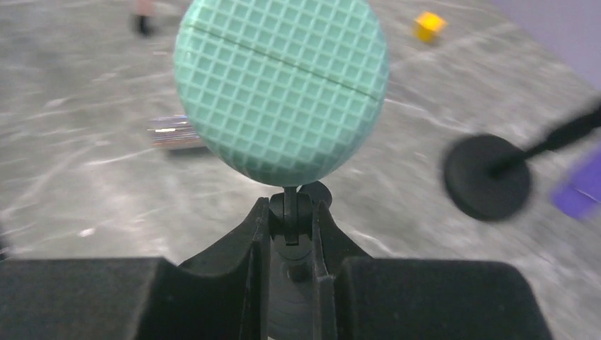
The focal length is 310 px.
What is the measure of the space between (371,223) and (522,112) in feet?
0.869

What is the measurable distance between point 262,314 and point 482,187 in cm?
33.7

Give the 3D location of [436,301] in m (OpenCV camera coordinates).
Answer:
(0.013, 0.013, 0.030)

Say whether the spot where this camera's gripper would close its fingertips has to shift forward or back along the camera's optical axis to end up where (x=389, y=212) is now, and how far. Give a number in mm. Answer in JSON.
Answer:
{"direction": "forward", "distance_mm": 207}

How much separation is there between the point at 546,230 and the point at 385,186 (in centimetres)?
19.5

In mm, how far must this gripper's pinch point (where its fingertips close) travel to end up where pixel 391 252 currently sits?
229

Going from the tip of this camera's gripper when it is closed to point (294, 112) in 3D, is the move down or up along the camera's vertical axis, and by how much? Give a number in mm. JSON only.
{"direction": "up", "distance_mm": 35}

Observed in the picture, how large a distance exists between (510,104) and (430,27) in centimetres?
15.2

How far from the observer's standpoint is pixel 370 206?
357 mm

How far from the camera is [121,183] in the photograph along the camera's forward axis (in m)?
0.352

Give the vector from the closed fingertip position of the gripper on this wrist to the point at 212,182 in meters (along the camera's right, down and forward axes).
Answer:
(-0.103, -0.003, 0.209)

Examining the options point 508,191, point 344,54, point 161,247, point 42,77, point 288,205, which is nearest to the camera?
point 344,54

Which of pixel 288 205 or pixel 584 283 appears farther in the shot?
pixel 584 283

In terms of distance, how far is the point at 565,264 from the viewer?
346mm

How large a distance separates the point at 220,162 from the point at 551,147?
0.332 m

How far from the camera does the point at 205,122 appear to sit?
9.3 cm

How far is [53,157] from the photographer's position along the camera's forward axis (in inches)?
14.13

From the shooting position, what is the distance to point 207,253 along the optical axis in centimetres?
8.3

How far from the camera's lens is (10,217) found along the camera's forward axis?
1.094 ft

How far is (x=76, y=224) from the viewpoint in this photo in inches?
13.17

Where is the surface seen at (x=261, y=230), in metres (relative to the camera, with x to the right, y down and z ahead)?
(-0.015, 0.021, 0.103)

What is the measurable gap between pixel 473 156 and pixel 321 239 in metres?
0.340

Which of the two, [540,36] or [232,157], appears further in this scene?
[540,36]

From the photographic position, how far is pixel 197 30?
87mm

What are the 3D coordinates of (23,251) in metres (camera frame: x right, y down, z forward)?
(-0.299, 0.087, 0.323)

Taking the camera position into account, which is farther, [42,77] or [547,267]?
[42,77]

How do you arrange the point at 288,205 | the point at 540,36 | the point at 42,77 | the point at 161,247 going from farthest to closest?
the point at 540,36
the point at 42,77
the point at 161,247
the point at 288,205
